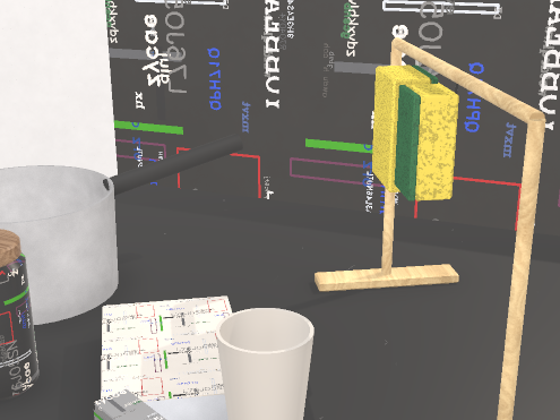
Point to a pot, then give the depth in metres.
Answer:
[60, 243], 0.867 metres

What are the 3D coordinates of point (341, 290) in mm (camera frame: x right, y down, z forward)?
(68, 90, 964)

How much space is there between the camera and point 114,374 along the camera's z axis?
0.722 meters

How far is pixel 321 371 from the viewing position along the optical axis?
31.35 inches

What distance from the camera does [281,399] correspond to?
623 millimetres

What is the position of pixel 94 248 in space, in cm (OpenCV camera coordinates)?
(-19.6, 4.1, 90.3)

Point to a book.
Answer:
(168, 359)

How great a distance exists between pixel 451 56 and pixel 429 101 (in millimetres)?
476

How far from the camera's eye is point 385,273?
0.974m

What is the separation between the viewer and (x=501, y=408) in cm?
65.4

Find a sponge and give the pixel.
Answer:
(425, 142)

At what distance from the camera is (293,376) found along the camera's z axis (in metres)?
0.621

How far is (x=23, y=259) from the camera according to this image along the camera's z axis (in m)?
0.736

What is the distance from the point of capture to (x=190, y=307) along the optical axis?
0.843 m
